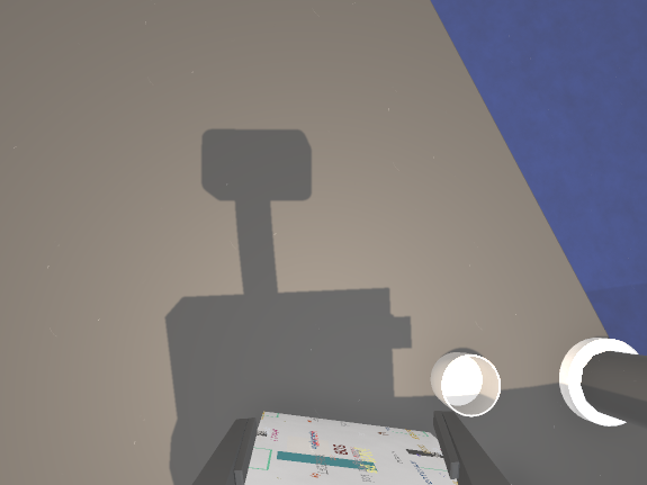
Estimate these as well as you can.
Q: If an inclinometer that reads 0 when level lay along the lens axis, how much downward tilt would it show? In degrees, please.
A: 81
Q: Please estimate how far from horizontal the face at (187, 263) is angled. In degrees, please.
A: 0
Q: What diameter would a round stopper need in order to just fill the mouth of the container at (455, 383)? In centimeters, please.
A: 5.5
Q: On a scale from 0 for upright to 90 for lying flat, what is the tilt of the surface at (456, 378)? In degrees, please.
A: 90
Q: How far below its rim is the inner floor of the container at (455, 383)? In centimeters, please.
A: 3.8
